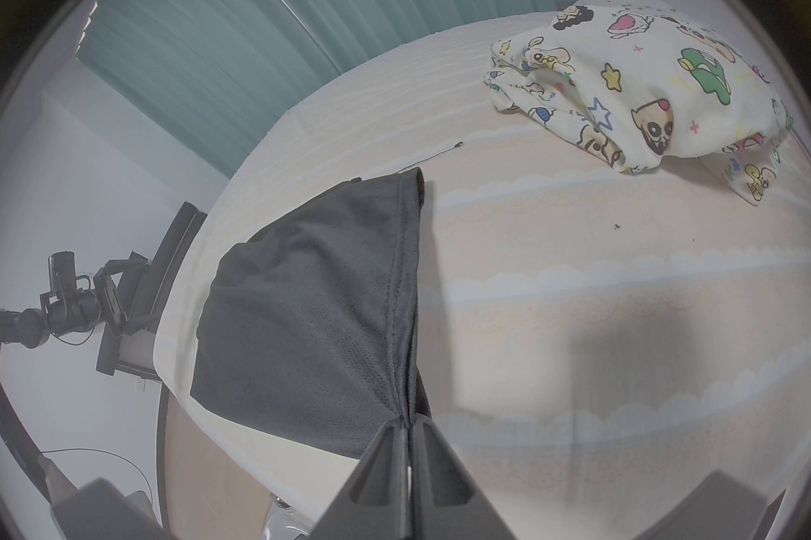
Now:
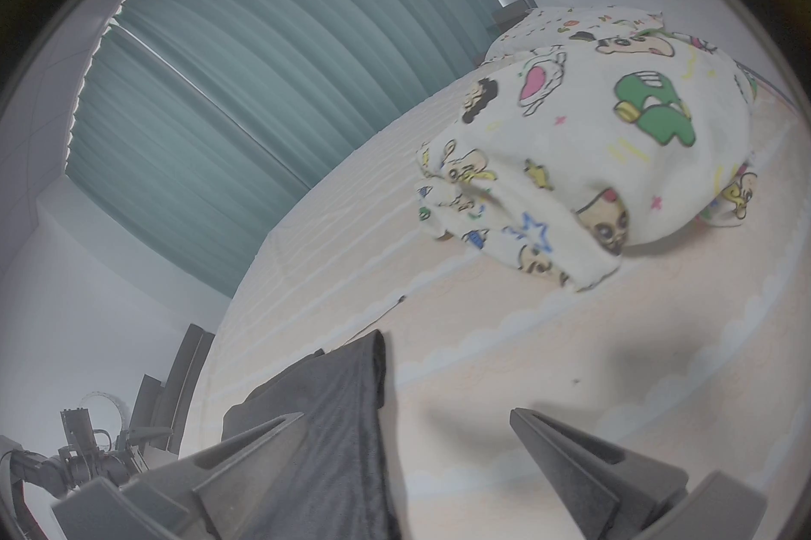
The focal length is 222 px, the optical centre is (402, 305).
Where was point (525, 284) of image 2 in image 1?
[580, 155]
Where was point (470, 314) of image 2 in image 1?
[528, 163]
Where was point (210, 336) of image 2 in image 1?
[203, 214]
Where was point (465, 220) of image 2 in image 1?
[535, 99]
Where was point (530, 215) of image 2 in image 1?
[599, 100]
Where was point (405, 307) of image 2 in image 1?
[462, 151]
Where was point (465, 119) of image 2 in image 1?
[556, 27]
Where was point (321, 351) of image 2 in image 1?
[358, 179]
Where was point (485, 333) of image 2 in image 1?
[541, 178]
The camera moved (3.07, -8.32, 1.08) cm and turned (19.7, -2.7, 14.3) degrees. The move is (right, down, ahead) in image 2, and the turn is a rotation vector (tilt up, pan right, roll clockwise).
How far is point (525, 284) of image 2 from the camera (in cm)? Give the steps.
Same point in image 1: (580, 155)
Lens distortion: too large to triangulate
Depth by eye ≈ 14.0 cm
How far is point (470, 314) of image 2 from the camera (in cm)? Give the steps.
Same point in image 1: (528, 163)
Lens distortion: too large to triangulate
Depth by eye ≈ 15.5 cm
